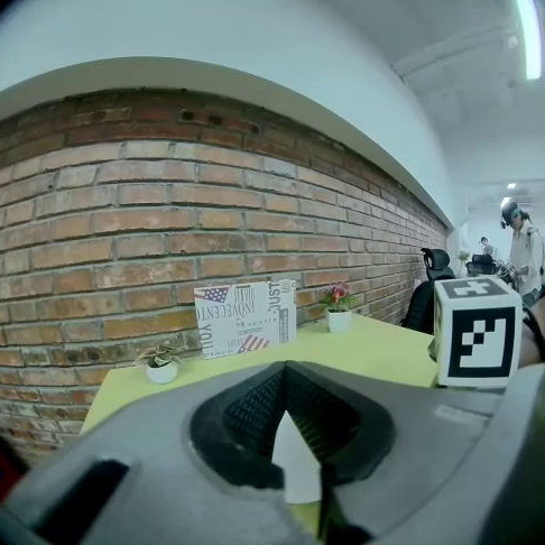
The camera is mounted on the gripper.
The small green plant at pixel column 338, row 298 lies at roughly 47.7 centimetres from the camera.
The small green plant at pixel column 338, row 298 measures 8.9 centimetres across.
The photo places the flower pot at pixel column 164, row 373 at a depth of 26.0 centimetres.
